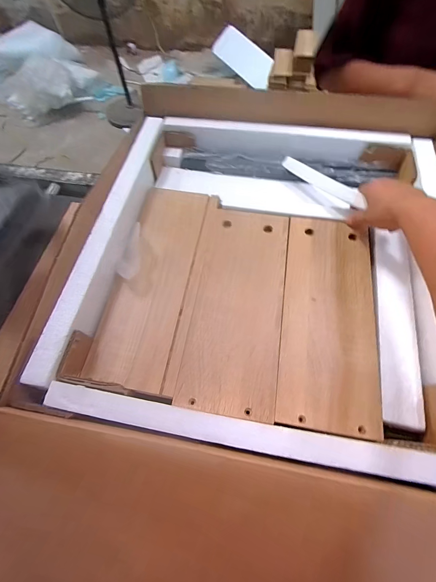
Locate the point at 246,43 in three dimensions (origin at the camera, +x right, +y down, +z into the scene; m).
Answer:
(0.223, -1.936, 2.279)

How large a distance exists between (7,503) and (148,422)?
21.5 cm

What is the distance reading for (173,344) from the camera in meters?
0.368

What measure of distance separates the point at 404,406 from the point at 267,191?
35.9 centimetres

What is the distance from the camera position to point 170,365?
355 mm

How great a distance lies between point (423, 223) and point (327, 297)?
0.459 ft

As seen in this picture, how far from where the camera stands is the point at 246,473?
26.3cm

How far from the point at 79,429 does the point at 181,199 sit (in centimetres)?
36.0

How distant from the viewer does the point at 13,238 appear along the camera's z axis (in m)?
0.551

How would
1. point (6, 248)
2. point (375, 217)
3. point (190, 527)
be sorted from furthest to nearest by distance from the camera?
point (6, 248)
point (375, 217)
point (190, 527)

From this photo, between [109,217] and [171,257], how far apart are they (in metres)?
0.102

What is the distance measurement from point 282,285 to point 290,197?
0.165 metres

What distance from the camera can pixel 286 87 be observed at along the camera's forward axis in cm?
185.7

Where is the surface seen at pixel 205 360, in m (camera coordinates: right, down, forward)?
(-0.015, 0.085, 0.357)

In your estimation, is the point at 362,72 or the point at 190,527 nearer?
the point at 190,527

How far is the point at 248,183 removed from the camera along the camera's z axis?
0.496 metres

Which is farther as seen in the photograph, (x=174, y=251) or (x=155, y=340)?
(x=174, y=251)

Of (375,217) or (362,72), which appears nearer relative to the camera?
(375,217)

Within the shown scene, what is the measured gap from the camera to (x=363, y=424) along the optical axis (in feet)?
1.042

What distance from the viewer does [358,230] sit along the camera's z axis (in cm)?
43.7

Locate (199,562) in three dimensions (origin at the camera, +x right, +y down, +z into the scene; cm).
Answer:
(-1.7, 24.8, 26.6)

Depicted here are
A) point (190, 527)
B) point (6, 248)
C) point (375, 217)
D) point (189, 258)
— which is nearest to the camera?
point (190, 527)

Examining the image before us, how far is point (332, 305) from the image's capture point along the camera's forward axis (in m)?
0.384
